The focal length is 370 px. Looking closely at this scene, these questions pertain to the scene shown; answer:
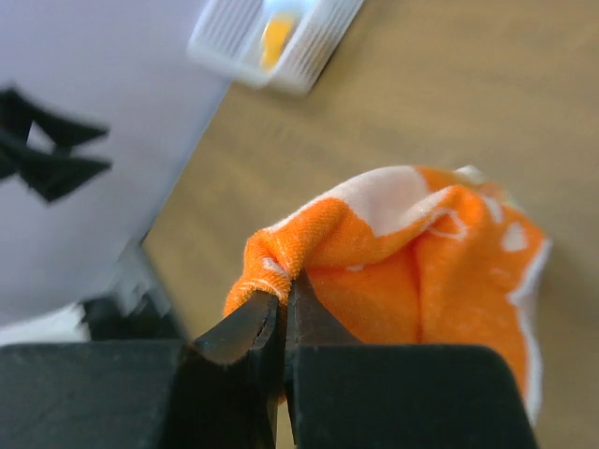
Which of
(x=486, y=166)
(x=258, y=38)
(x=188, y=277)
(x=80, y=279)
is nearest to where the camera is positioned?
(x=486, y=166)

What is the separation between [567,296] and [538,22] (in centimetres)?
31.5

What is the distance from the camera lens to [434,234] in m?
0.20

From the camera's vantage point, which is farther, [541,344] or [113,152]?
[113,152]

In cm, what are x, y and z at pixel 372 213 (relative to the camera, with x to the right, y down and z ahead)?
(3.2, -0.6, 16.6)

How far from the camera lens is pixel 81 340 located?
1.980 feet

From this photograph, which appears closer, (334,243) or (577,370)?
(334,243)

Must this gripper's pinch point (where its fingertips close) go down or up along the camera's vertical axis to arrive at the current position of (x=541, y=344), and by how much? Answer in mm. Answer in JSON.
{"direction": "down", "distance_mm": 89}

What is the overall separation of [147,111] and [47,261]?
16.28 inches

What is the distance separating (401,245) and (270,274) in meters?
0.08

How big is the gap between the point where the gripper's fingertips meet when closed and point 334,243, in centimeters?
2.3

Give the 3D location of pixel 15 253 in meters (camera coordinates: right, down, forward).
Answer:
(-0.619, 0.058, 0.791)

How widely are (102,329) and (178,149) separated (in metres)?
0.44

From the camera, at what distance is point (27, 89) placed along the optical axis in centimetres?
66.4

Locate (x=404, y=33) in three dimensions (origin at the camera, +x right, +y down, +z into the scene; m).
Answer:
(0.154, -0.288, 0.545)

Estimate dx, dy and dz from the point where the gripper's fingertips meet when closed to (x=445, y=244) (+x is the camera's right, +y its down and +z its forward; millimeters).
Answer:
(83, -10, 50)

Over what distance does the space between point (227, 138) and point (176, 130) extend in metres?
0.17

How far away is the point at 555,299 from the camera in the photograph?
0.34 m

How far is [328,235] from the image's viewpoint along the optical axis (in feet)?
0.49

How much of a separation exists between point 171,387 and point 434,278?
17.8 cm

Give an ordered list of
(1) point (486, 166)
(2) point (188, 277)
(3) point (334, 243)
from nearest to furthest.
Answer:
(3) point (334, 243) < (1) point (486, 166) < (2) point (188, 277)

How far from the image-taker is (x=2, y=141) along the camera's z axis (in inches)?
15.34

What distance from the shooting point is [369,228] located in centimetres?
16.1

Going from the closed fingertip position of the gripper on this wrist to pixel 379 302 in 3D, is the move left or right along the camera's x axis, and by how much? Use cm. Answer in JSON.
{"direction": "right", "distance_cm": 4.0}

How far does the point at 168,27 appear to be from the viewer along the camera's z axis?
739mm

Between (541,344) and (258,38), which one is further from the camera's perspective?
(258,38)

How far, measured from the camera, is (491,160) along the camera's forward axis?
0.41m
